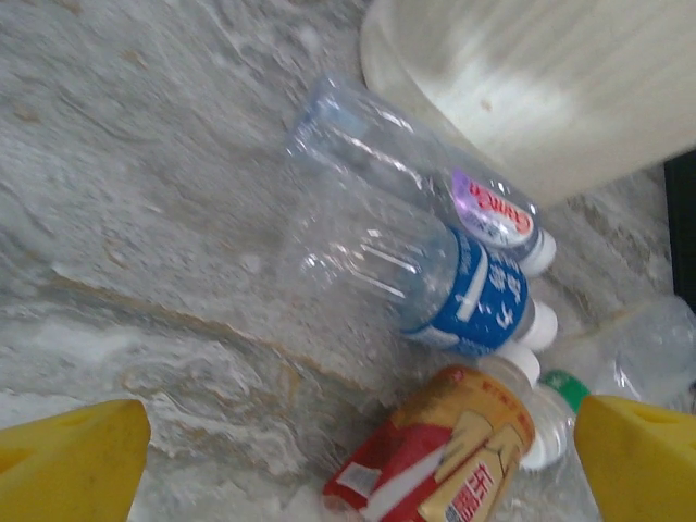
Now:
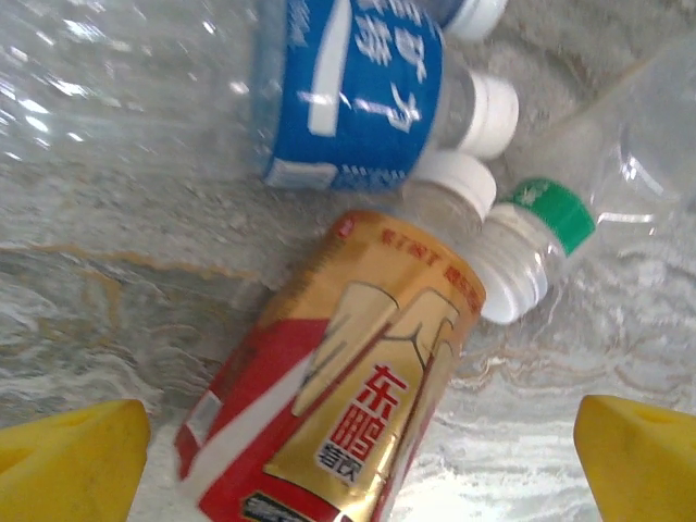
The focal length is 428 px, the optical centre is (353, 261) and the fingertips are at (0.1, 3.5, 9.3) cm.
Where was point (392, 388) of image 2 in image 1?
[486, 481]
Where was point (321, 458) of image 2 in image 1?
[446, 514]
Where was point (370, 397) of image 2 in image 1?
[474, 483]
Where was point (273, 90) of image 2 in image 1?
[444, 291]
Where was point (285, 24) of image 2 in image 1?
[458, 261]
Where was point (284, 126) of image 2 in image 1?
[443, 310]
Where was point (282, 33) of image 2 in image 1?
[456, 265]
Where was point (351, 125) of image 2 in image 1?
[477, 318]
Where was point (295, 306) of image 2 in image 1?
[428, 416]
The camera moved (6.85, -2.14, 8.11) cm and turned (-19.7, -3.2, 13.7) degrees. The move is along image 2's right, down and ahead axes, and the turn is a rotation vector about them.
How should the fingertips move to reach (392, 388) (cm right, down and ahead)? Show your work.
Match in image 1: (486, 481)
Lens distortion: small
With the camera's turn undone = (486, 481) rotated by (19.7, 3.2, -13.7) degrees = (527, 285)
Shift in x = 527 - 392 = 135 px
Pixels from centre = 527 - 353 = 174 px
Depth = (focal length * move right - pixels from centre * move ahead) / shift = (428 * 6.85 - 174 * 8.11) / 135 = (2931.8 - 1411.14) / 135 = 1520.66 / 135 = 11.3 cm
Right of the camera = (x - centre x) * depth / focal length = (392 - 353) * 11.3 / 428 = 1.0 cm
Down from the camera = (y - centre y) * depth / focal length = (388 - 261) * 11.3 / 428 = 3.4 cm
From the fingertips = (right, down, depth) - fingertips = (1.0, 3.4, 11.3) - (0.1, 3.5, 9.3) = (0.9, -0.1, 2.0) cm
Between the fingers? no
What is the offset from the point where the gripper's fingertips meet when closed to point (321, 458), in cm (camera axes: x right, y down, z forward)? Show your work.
Match in image 1: (446, 514)
Lens distortion: small
With the camera's turn undone = (446, 514) rotated by (19.7, 3.2, -13.7) degrees = (494, 319)
Shift in x = 494 - 321 = 173 px
Pixels from centre = 494 - 353 = 141 px
Depth = (focal length * move right - pixels from centre * move ahead) / shift = (428 * 6.85 - 141 * 8.11) / 173 = (2931.8 - 1143.51) / 173 = 1788.29 / 173 = 10.3 cm
Right of the camera = (x - centre x) * depth / focal length = (321 - 353) * 10.3 / 428 = -0.8 cm
Down from the camera = (y - centre y) * depth / focal length = (458 - 261) * 10.3 / 428 = 4.7 cm
From the fingertips = (right, down, depth) - fingertips = (-0.8, 4.7, 10.3) - (0.1, 3.5, 9.3) = (-0.9, 1.2, 1.0) cm
Between the fingers? maybe
